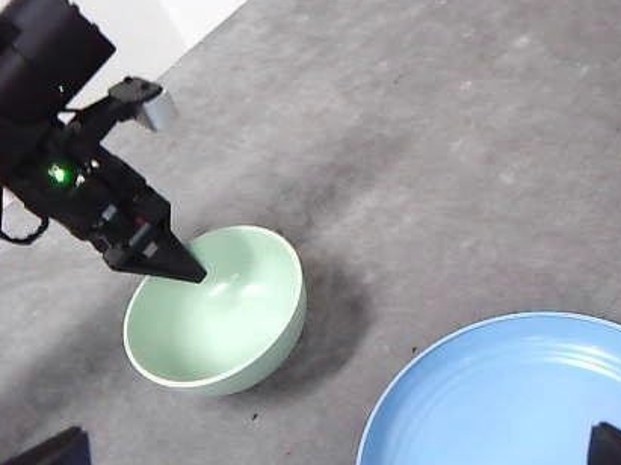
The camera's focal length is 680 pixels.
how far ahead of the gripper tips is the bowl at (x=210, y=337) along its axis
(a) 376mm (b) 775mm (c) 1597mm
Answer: (a)
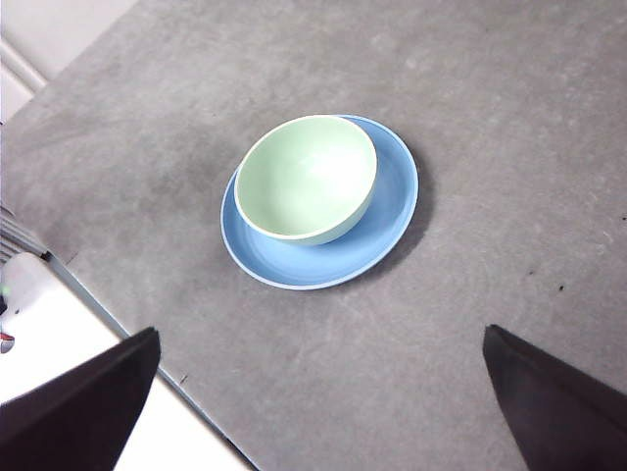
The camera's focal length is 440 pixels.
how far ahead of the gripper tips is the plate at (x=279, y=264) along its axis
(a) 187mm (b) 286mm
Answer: (b)
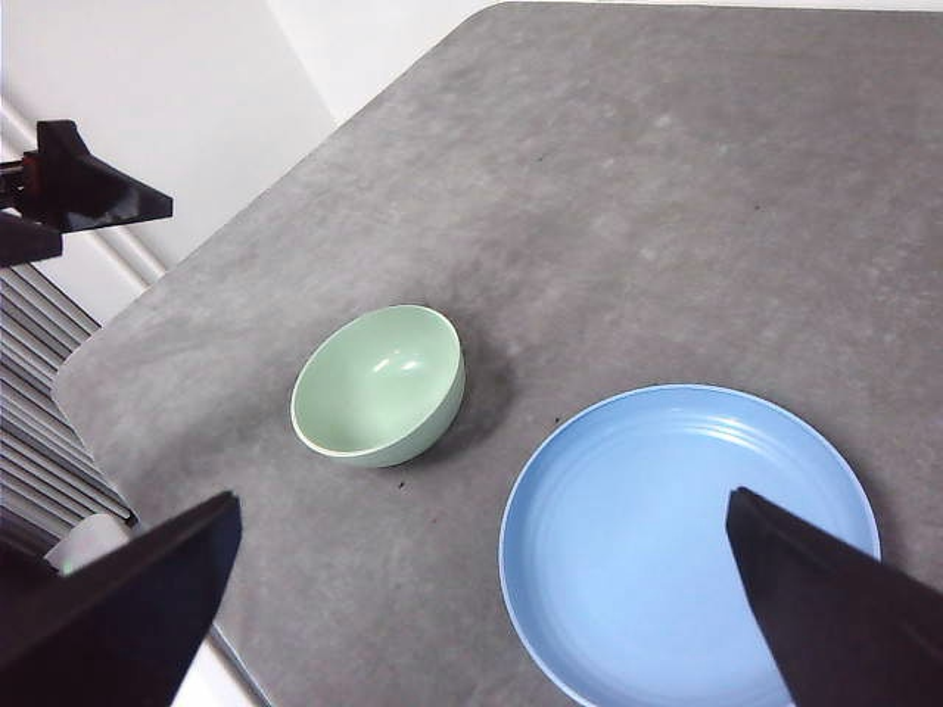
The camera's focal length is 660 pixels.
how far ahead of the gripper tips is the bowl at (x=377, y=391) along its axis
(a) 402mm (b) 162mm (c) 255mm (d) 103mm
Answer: (a)
